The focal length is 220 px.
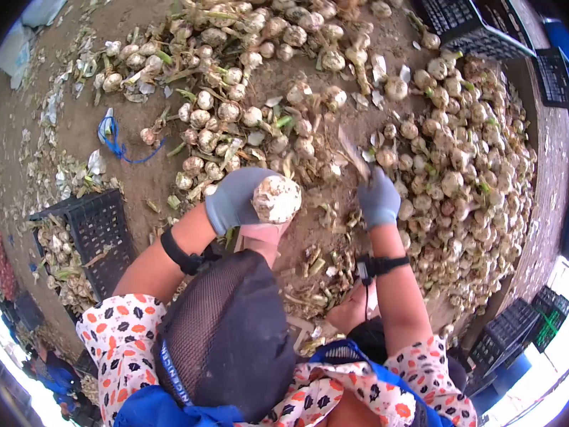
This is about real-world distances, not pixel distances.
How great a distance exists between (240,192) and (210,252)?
0.119 m

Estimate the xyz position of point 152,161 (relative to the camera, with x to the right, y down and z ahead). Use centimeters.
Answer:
(-36.2, -14.2, 50.7)

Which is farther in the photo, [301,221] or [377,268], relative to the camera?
[301,221]

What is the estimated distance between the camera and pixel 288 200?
0.277 meters

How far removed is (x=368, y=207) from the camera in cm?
42.6

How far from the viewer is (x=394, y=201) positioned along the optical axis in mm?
414

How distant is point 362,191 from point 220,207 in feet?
0.943

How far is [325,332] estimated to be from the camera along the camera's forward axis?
2.317ft

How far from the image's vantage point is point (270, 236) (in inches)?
19.70

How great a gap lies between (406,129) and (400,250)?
30.3cm

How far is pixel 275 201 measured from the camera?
0.269m

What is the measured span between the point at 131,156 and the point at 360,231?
677mm

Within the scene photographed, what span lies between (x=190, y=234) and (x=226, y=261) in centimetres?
7.0

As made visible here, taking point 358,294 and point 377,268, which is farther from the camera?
point 358,294

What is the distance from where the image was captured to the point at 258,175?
1.043 feet

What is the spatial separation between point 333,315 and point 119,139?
84.7cm

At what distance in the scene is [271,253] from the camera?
49.4cm

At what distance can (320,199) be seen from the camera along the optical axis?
1.675 feet

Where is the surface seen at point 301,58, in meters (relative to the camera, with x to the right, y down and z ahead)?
(0.039, -0.371, 0.427)

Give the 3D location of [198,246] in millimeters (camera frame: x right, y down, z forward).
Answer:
(-126, 48, 303)
